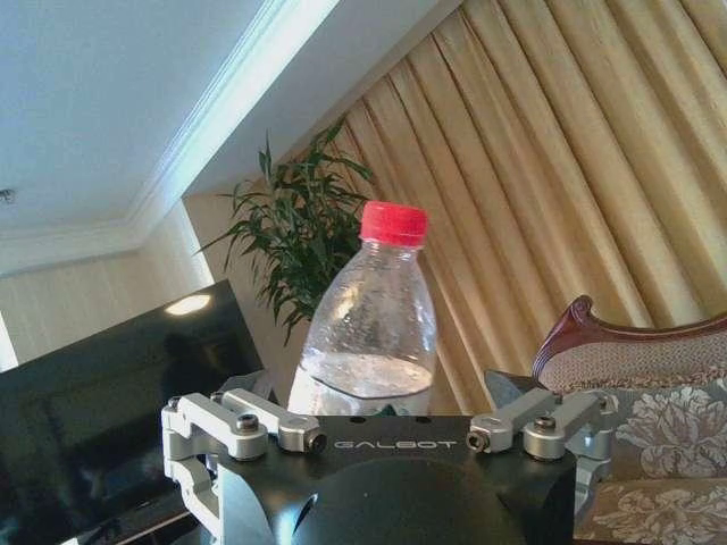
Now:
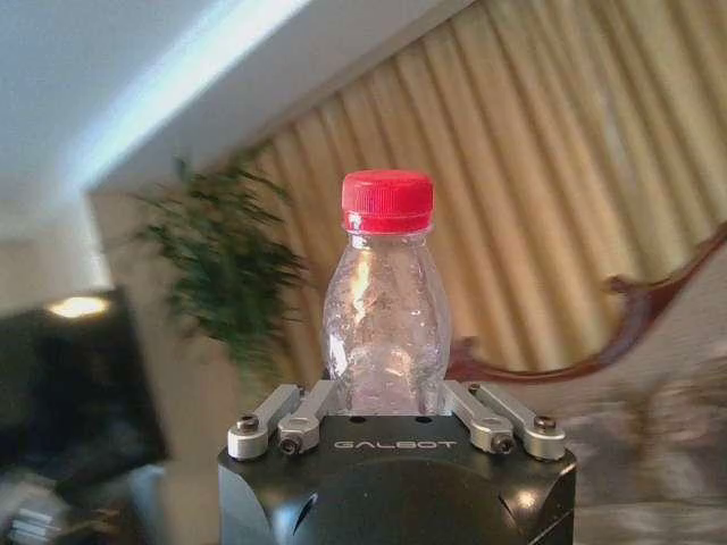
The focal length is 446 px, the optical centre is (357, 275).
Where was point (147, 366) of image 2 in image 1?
[256, 353]
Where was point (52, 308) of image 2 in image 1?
[168, 308]
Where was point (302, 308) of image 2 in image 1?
hidden
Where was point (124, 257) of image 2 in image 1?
[222, 253]
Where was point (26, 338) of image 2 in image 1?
[151, 337]
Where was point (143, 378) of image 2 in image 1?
[254, 365]
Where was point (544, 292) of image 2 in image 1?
[665, 239]
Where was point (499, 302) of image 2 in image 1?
[610, 256]
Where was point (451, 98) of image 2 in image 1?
[533, 38]
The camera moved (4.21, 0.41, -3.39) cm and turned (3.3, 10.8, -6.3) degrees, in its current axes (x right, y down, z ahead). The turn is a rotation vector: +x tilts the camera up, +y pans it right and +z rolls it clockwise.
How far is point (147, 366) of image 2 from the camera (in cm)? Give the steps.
Match in image 1: (256, 353)
Lens distortion: small
Without the rotation = (256, 353) rotated by (-3.3, -10.8, 6.3) degrees = (151, 369)
Shift in x = 151 − 147 = 4 px, too small to triangulate
Estimated depth ≈ 228.6 cm
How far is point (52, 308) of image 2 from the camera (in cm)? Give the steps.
Match in image 1: (168, 308)
Lens distortion: small
Without the rotation = (168, 308) rotated by (-3.3, -10.8, 6.3) degrees = (53, 311)
Shift in y = 311 − 308 = 3 px, too small to triangulate
Estimated depth ≈ 215.9 cm
